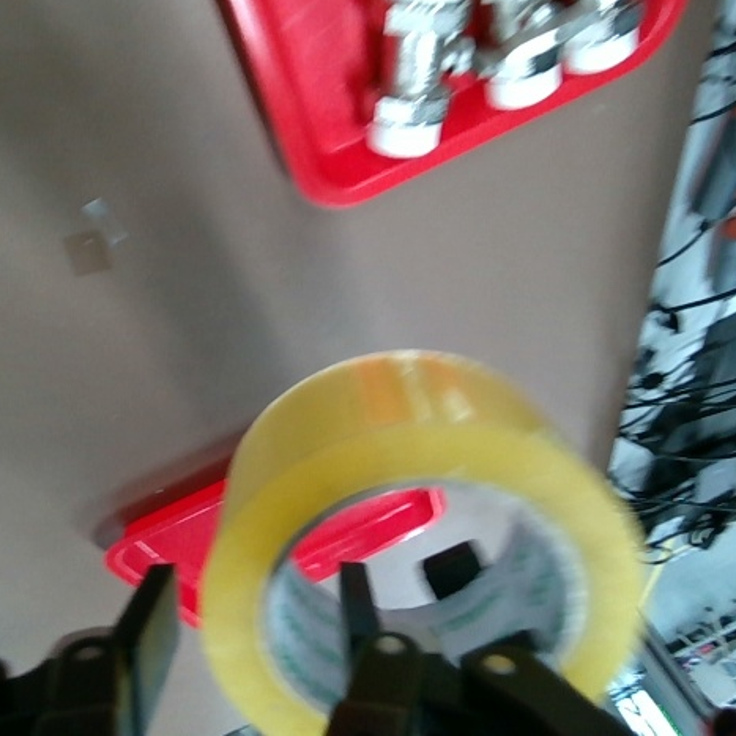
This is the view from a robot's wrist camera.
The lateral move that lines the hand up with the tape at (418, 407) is 0.041 m right.
